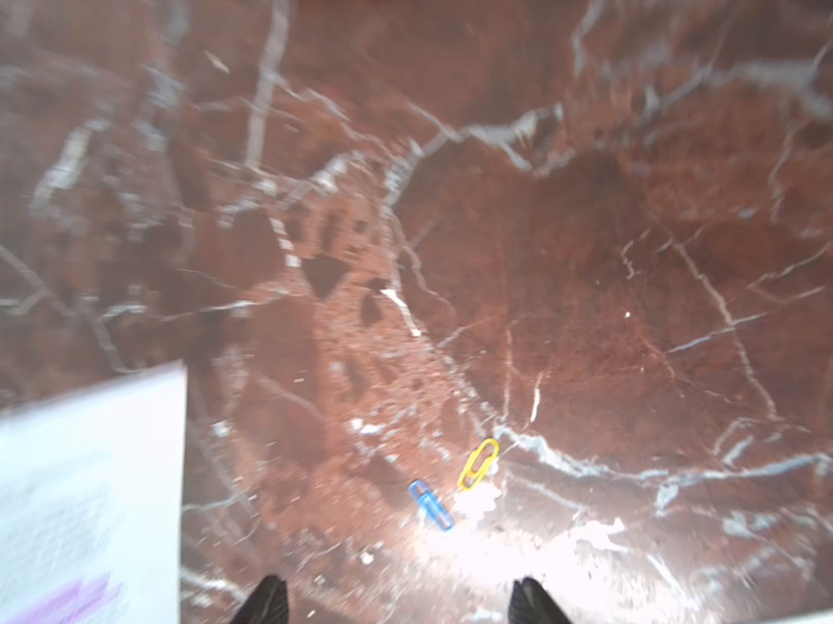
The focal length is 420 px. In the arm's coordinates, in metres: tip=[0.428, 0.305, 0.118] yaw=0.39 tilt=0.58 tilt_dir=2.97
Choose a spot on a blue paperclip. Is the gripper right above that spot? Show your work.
Blue paperclip: at (419, 488)
Spot straight below the gripper: (514, 442)
Gap right in the picture ≈ -0.046 m
Gap up in the picture ≈ -0.032 m
Picture right, in the arm's axes = (cos(yaw), sin(yaw)) = (cos(0.39), sin(0.39)) = (0.925, 0.380)
Picture up, in the arm's axes = (-sin(yaw), cos(yaw)) = (-0.380, 0.925)
Move = gap right · picture right + gap up · picture up = -0.046 · (0.925, 0.380) + (-0.032) · (-0.380, 0.925) = (-0.030, -0.047) m
New position = tip + move = (0.428, 0.305) + (-0.030, -0.047) = (0.398, 0.258) m
Length of the move = √((-0.030)² + (-0.047)²) = 0.056 m
Lined up (within 0.02 m)? 0.056 ≥ 0.02, so no
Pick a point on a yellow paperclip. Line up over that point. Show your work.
Yellow paperclip: at (477, 475)
Spot straight below the gripper: (514, 442)
Gap right in the picture ≈ -0.016 m
Gap up in the picture ≈ -0.018 m
Picture right, in the arm's axes = (cos(yaw), sin(yaw)) = (cos(0.39), sin(0.39)) = (0.925, 0.380)
Picture up, in the arm's axes = (-sin(yaw), cos(yaw)) = (-0.380, 0.925)
Move = gap right · picture right + gap up · picture up = -0.016 · (0.925, 0.380) + (-0.018) · (-0.380, 0.925) = (-0.008, -0.023) m
New position = tip + move = (0.428, 0.305) + (-0.008, -0.023) = (0.420, 0.282) m
Length of the move = √((-0.008)² + (-0.023)²) = 0.024 m
Lined up before the move (within 0.02 m)? 0.024 ≥ 0.02, so no
